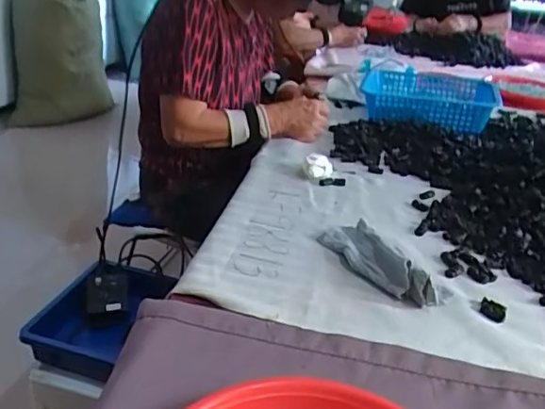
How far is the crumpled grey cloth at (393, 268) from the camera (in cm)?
66.1
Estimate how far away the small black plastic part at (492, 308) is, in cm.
61.8
